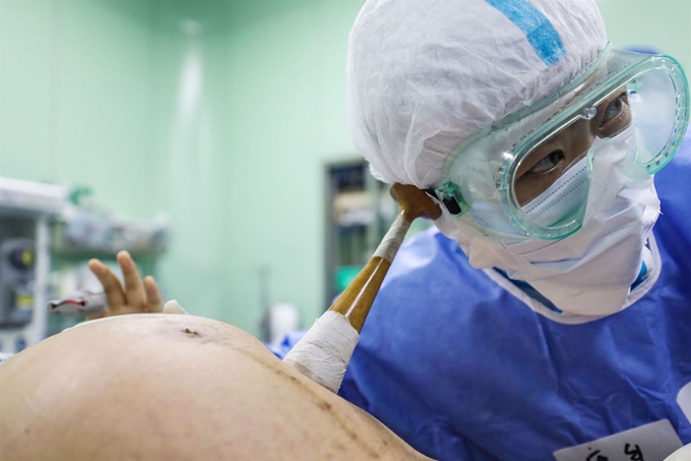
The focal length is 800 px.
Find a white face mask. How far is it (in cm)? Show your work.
Position in the image: (590, 247)
Edge pixels: (479, 268), (655, 192)
Apparent span = √((655 - 479)² + (268 - 192)²) = 192 px
Physical span ≈ 13.1 cm
Depth = focal length · physical span / apparent span = 800 · 13.1 / 192 = 54.6 cm
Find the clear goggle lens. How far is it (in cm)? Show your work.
Position in the image: (569, 149)
Edge pixels: (455, 214), (685, 79)
Apparent span = √((685 - 455)² + (214 - 79)²) = 267 px
Physical span ≈ 17.7 cm
Depth = focal length · physical span / apparent span = 800 · 17.7 / 267 = 53.0 cm
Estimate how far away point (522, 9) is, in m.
0.507
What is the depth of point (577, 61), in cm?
51.9
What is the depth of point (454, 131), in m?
0.520
